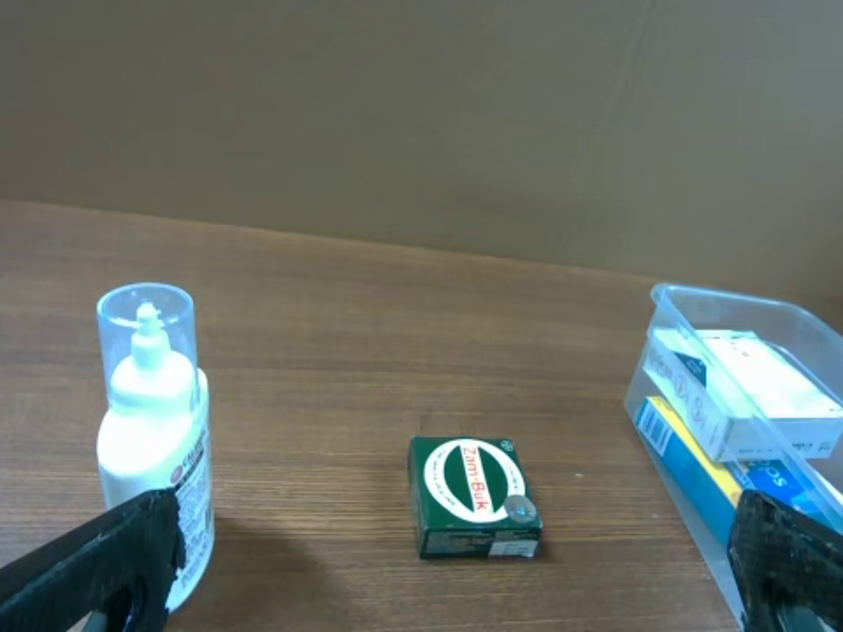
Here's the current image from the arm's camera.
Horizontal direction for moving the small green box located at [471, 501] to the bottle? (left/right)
Left

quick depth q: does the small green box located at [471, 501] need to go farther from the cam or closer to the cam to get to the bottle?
Closer

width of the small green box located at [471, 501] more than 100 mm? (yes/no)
No

